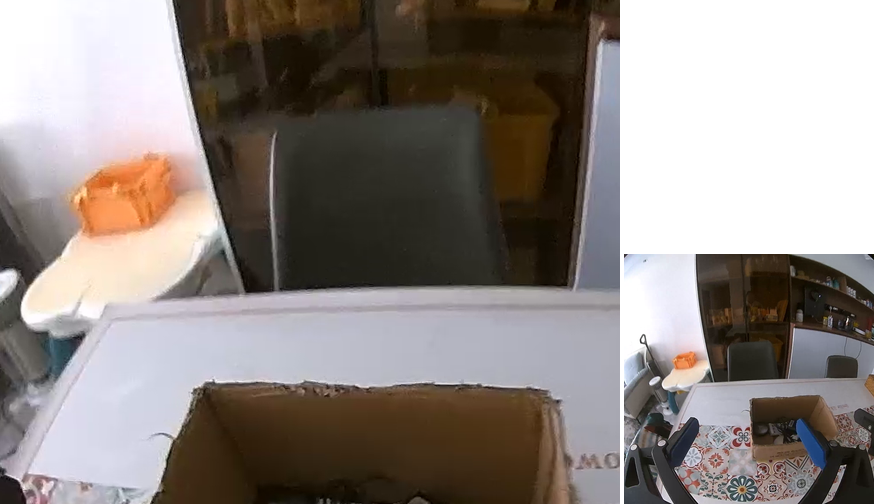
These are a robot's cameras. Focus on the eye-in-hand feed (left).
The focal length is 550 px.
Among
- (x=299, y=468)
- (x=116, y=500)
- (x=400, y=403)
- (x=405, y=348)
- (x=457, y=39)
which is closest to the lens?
(x=400, y=403)

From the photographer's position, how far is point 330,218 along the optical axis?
0.945 m

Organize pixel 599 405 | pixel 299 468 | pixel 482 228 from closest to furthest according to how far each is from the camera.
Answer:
pixel 299 468
pixel 599 405
pixel 482 228

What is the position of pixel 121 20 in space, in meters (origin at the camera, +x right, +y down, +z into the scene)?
(-0.615, -0.716, 1.499)

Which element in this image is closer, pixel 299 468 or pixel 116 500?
pixel 299 468

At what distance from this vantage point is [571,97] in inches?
39.62

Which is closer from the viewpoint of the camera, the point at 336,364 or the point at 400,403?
the point at 400,403

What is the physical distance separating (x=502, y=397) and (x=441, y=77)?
94.0 centimetres

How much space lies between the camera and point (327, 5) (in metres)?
1.070

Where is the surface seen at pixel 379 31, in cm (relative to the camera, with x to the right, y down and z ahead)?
(11.4, -45.4, 104.9)

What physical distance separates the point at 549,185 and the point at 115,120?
4.327 ft

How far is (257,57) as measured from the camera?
116.3 centimetres

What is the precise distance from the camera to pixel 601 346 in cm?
50.3

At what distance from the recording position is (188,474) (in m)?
0.322

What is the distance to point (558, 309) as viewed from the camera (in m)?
0.566

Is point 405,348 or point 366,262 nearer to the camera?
point 405,348

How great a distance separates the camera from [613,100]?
846mm

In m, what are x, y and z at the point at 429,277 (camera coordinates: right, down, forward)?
(0.205, 0.044, 0.921)

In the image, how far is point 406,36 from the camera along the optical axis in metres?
1.050

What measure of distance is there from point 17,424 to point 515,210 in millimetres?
1792

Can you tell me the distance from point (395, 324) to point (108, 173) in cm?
137.4

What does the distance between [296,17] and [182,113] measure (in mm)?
619

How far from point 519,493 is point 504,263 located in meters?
0.610
